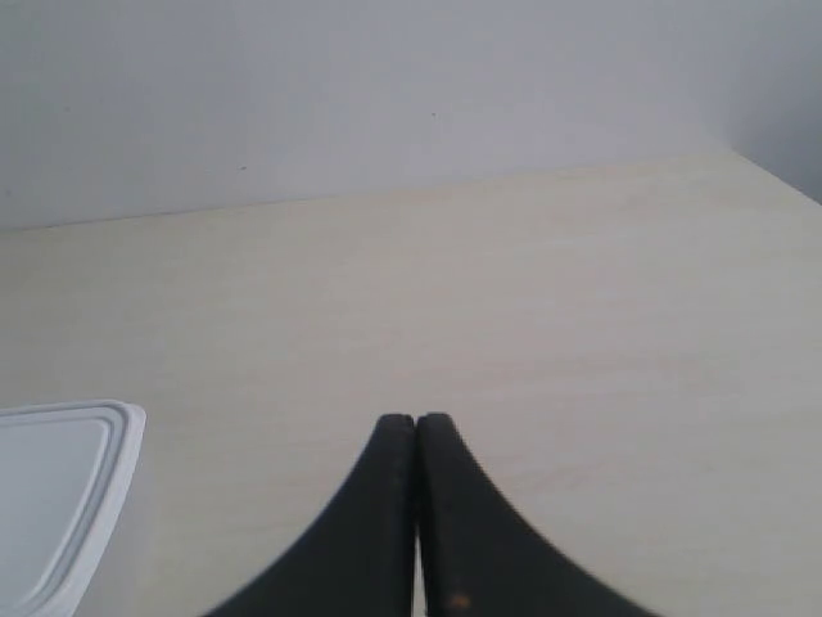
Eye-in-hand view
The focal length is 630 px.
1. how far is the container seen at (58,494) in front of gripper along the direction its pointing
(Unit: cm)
12.5
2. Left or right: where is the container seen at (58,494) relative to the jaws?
left
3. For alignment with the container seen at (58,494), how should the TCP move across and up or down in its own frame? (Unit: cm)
left 15.0 / down 10.5
